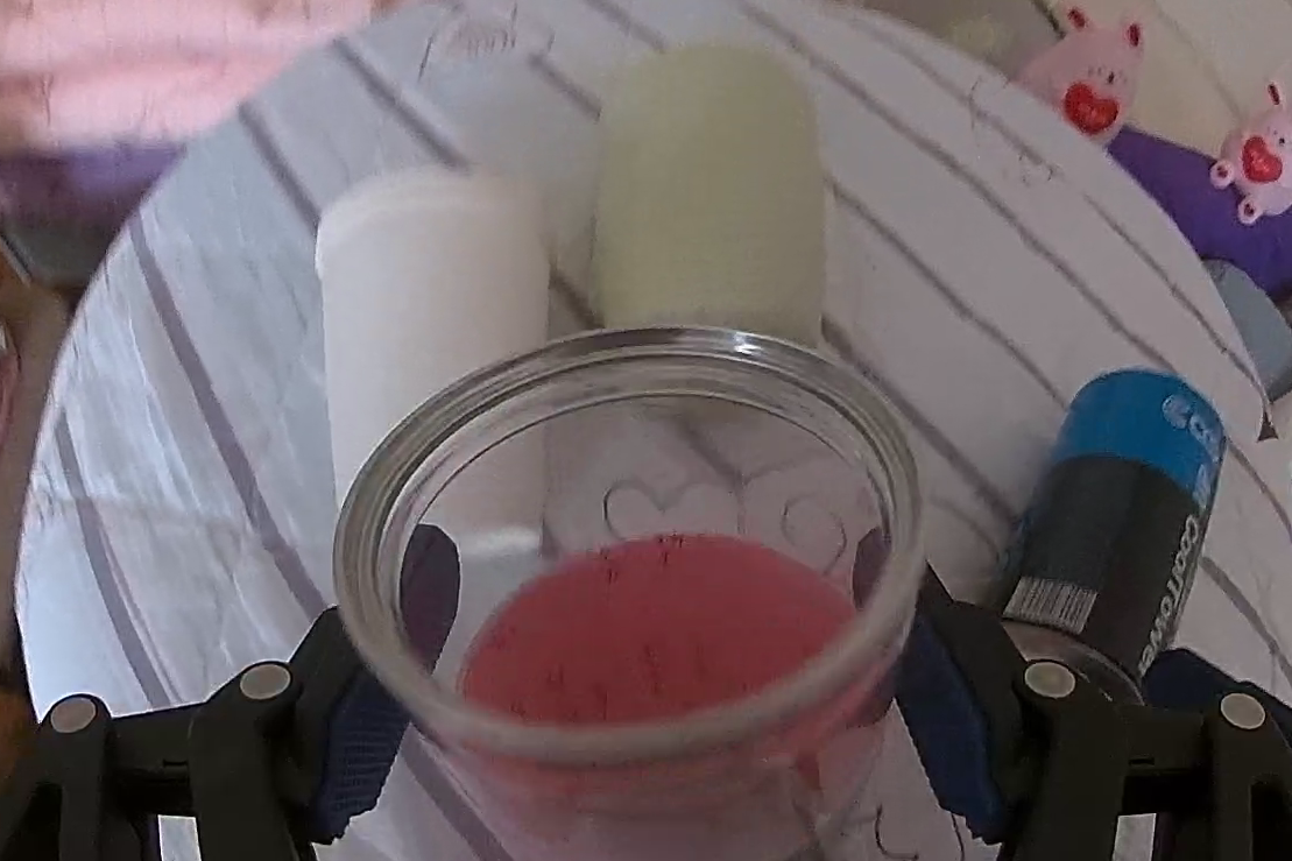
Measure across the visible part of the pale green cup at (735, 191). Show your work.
True span ≈ 7.4 cm
Edge pixels: (597, 181), (829, 199)
Apparent span = √((829 − 597)² + (199 − 181)²) = 233 px
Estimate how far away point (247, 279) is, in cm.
23.5
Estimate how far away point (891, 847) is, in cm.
16.1
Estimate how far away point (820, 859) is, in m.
0.159
